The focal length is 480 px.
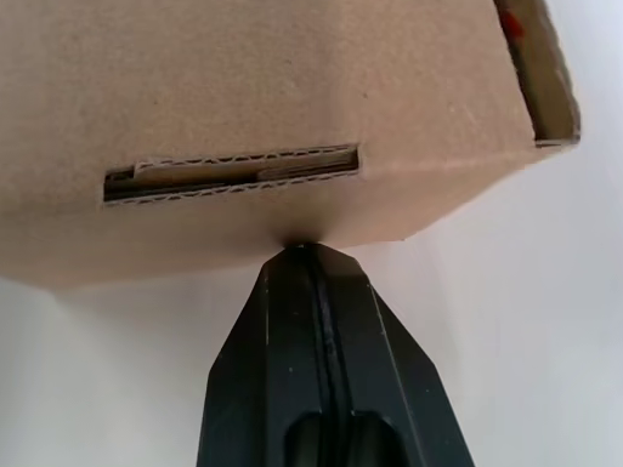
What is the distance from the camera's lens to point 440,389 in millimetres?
62

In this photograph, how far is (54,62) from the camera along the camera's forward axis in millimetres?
57

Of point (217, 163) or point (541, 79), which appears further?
point (541, 79)

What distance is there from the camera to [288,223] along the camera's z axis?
8.3 cm

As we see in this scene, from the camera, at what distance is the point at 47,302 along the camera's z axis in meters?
0.10

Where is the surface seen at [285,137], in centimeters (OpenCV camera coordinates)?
(-0.3, -1.2, 6.1)

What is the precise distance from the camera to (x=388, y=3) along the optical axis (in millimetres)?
72

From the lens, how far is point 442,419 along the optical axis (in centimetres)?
5.9

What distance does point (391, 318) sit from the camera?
0.07 meters

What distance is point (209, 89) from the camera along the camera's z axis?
60 mm

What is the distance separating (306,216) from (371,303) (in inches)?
0.75

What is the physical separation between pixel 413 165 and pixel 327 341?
1.05 inches

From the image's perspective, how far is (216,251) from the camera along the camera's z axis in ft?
0.29

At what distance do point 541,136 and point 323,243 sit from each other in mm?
43

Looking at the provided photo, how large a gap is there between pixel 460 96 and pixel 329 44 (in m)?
0.02

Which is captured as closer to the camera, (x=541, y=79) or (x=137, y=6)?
(x=137, y=6)

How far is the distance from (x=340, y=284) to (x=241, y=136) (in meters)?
0.03

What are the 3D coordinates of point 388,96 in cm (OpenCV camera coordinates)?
(1.1, -1.9, 6.7)

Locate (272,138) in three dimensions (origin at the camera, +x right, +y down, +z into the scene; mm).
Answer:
(-5, -12, 61)
